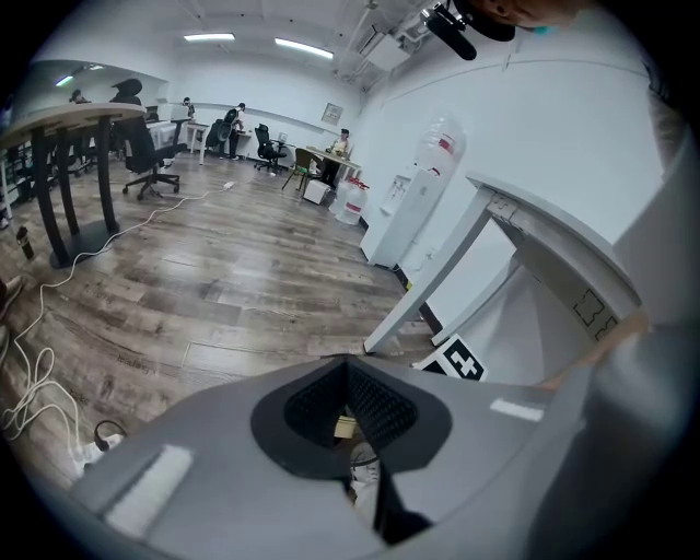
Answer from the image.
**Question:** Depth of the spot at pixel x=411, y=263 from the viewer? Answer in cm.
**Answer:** 131.8

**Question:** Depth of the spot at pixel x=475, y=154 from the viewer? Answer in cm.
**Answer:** 82.9

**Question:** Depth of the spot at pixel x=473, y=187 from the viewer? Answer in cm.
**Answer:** 86.1

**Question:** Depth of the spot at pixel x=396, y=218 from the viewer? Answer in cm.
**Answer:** 118.4

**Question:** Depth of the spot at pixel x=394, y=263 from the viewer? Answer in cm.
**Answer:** 146.9

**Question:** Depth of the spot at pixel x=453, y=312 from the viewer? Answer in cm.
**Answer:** 91.8

